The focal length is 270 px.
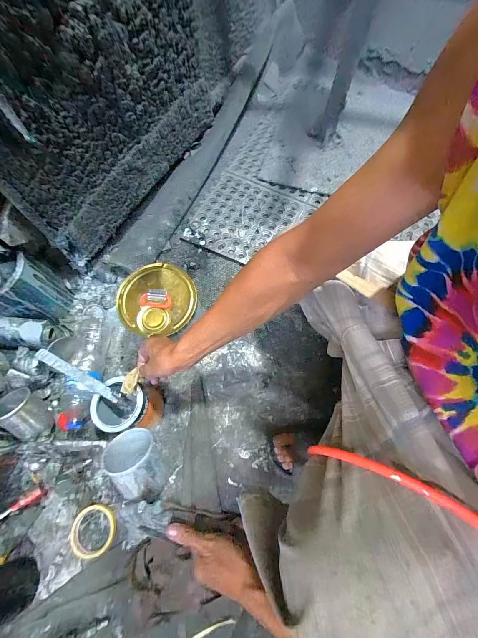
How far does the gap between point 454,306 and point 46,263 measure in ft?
2.896

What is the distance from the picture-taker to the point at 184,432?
2.144 ft

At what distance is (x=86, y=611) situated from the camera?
1.749 feet

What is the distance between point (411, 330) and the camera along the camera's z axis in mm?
328

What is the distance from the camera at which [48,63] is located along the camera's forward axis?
457mm

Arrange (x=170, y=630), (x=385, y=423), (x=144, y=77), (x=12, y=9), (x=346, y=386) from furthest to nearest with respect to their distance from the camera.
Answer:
1. (x=144, y=77)
2. (x=170, y=630)
3. (x=12, y=9)
4. (x=346, y=386)
5. (x=385, y=423)

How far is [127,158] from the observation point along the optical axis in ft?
2.373

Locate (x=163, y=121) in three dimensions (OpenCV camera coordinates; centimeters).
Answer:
(-21.7, -56.5, 77.0)

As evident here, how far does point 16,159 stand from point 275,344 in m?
0.675

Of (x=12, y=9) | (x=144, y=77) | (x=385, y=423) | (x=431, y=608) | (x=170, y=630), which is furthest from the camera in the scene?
(x=144, y=77)

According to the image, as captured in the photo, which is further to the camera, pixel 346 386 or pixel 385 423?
pixel 346 386

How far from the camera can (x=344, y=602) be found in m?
0.178

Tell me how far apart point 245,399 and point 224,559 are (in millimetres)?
360

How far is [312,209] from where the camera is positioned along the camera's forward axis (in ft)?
2.938

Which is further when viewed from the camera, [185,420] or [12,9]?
[185,420]

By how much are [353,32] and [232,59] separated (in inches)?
15.98

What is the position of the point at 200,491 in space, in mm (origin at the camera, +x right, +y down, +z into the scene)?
(-86, 387, 605)

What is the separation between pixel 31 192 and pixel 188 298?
1.302 feet

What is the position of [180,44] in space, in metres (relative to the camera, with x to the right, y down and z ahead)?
(-0.155, -0.730, 0.716)

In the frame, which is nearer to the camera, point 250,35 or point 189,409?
point 189,409

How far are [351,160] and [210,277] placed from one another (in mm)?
673

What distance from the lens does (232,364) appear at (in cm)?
71.8

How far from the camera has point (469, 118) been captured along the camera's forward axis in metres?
0.168
